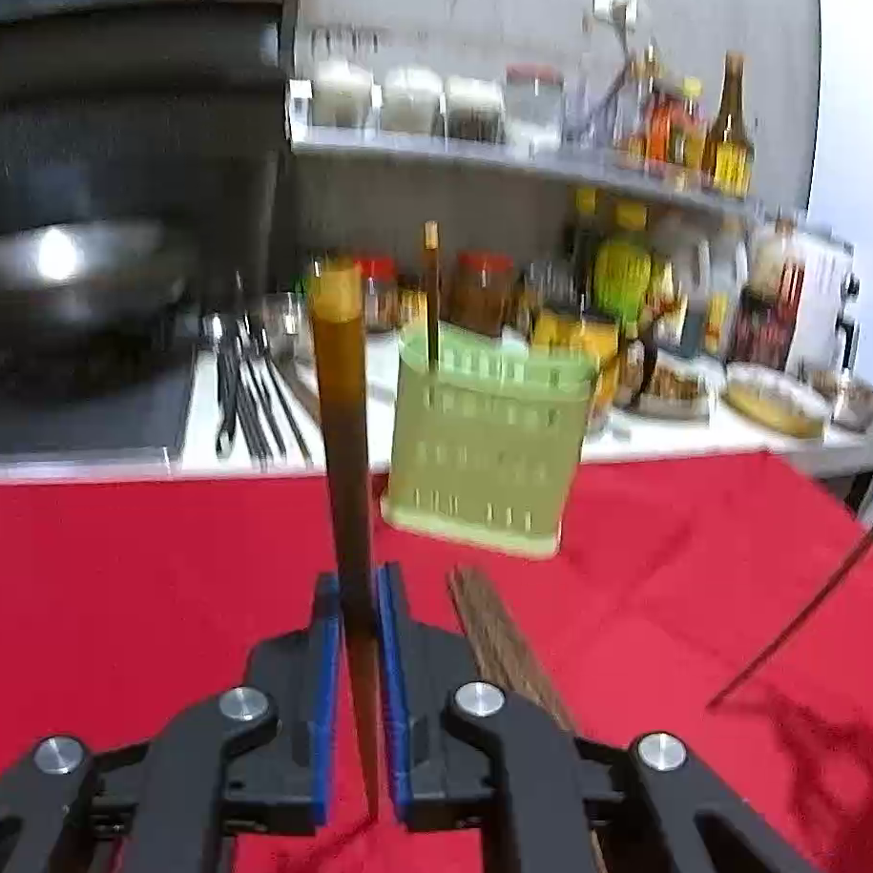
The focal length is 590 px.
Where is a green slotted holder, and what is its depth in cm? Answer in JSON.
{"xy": [488, 431], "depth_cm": 39.1}
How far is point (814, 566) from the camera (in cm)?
40.1
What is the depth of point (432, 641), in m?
0.098
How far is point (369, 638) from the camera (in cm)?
11.3
